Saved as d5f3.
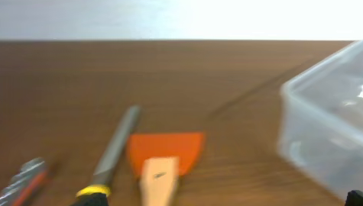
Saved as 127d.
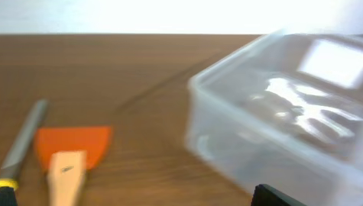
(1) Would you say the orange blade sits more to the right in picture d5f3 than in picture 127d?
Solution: yes
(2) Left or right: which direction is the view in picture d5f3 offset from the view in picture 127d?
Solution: left
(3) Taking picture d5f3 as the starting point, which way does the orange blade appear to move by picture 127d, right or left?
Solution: left
